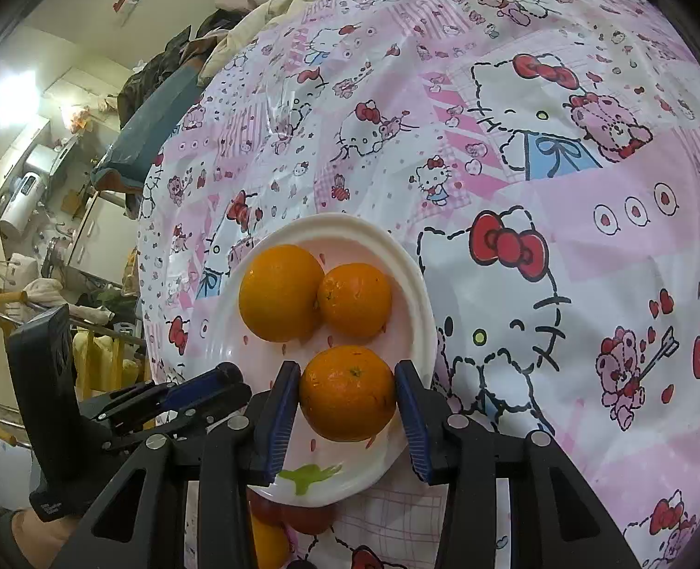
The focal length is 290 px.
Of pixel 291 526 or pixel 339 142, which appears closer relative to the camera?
pixel 291 526

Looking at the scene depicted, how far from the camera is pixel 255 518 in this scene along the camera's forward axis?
0.485 feet

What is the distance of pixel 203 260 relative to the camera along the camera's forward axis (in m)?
0.31

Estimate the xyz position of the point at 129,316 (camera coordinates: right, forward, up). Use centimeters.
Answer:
(-170.3, 172.3, -22.6)

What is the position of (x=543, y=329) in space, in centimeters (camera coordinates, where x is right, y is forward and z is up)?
(8.6, 10.5, -1.9)

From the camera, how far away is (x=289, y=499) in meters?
0.13

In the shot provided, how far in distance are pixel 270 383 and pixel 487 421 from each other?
15.9 centimetres

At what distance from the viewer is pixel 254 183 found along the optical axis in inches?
11.81

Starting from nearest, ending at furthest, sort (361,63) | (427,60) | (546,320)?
(546,320)
(427,60)
(361,63)

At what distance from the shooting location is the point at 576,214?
0.351ft

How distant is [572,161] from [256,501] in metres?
0.30

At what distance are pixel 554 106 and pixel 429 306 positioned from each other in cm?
16.2

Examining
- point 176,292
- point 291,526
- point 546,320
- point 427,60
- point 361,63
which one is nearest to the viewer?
point 546,320

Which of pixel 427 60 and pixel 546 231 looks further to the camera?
pixel 427 60

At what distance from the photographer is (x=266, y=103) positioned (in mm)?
357

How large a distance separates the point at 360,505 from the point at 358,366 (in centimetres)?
10.0

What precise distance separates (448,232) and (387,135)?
4.30 inches

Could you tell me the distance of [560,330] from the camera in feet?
0.33

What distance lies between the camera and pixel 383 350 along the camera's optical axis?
0.17 metres

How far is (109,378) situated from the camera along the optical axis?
1.18 meters

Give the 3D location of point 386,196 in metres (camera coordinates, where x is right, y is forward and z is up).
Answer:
(0.025, 0.189, 0.061)

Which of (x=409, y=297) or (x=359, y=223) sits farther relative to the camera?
(x=359, y=223)

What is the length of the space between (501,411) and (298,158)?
0.25 metres
